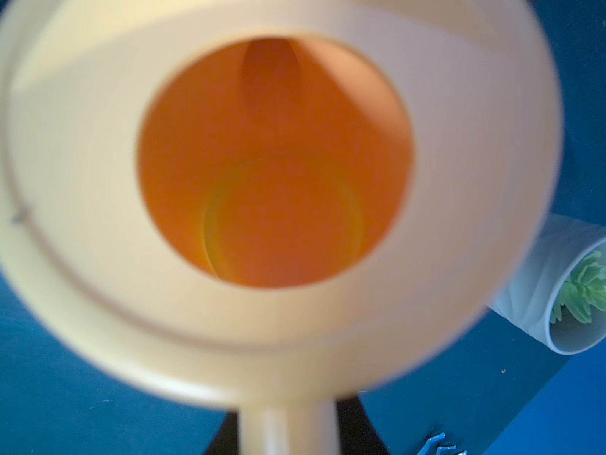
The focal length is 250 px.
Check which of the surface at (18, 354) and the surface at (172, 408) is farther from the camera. surface at (172, 408)
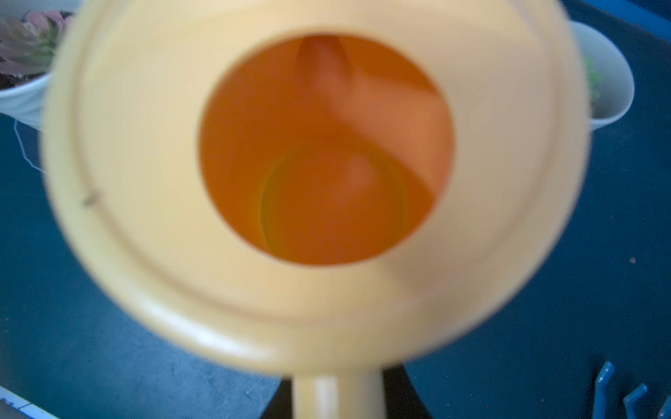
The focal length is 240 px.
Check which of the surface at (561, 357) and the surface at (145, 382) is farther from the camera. surface at (561, 357)
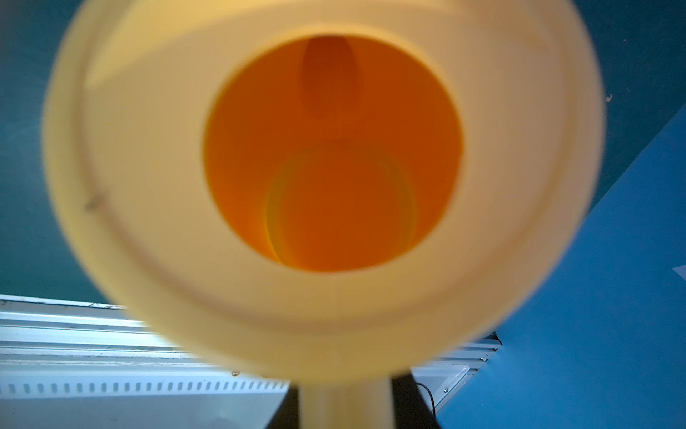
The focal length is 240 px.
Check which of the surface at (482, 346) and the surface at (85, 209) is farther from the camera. surface at (482, 346)
